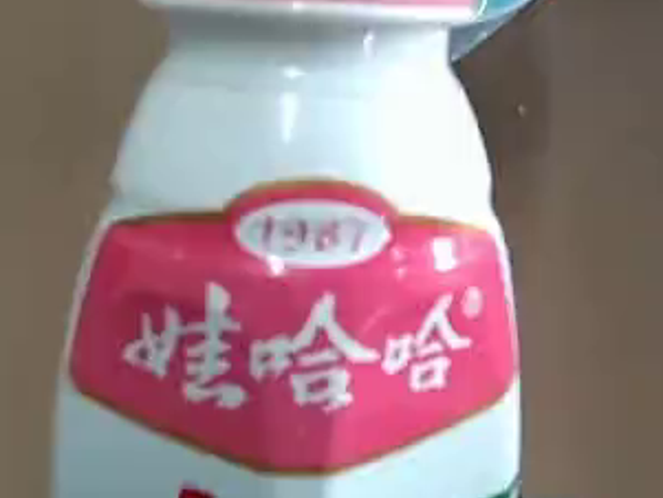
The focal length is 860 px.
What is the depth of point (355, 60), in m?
0.088
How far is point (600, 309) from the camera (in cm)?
26.2
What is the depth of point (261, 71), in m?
0.087
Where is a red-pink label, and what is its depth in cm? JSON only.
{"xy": [300, 329], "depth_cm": 8.5}
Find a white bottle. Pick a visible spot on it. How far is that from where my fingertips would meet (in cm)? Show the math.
Where the fingertips would meet: at (339, 452), depth ≈ 15.6 cm
White bottle: at (285, 450), depth ≈ 8.4 cm
Ahead = object depth − fingertip depth = 8.4 − 15.6 = -7.2 cm
Right of the fingertips ≈ -0.2 cm
Down from the fingertips ≈ -2.4 cm
Straight-line distance = √(ahead² + right² + down²) = √((-7.2)² + (-0.2)² + (-2.4)²) = 7.6 cm
